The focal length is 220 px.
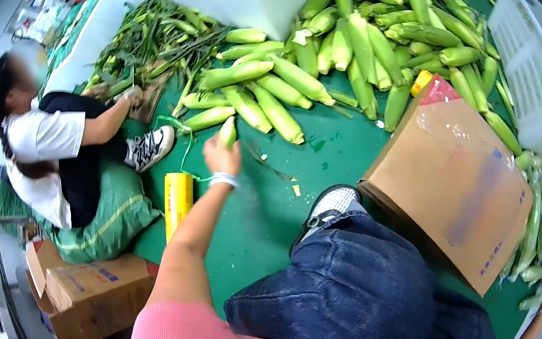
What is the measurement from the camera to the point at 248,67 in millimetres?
570

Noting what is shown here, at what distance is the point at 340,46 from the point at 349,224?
1.551 feet

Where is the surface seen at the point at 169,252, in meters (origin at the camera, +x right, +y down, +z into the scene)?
(-0.153, 0.124, 0.285)

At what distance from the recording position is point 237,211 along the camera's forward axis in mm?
668

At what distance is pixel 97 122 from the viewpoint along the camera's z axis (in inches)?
19.17

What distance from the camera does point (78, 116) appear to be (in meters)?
0.43

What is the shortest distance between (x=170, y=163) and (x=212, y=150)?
12.28 inches

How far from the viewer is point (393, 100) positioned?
516 mm

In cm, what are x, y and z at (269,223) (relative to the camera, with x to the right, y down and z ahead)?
(-0.3, 15.7, 62.3)

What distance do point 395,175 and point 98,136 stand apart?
0.76m

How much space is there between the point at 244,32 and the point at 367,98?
0.47m

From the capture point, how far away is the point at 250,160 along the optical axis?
66.4 cm

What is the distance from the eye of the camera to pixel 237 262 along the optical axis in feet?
2.08

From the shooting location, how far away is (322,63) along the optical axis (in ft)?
1.88

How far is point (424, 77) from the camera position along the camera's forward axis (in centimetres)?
45.6

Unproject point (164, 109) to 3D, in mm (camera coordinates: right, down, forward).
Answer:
(-431, -251, 788)

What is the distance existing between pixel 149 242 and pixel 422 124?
0.95 m

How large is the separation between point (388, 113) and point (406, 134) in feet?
0.66
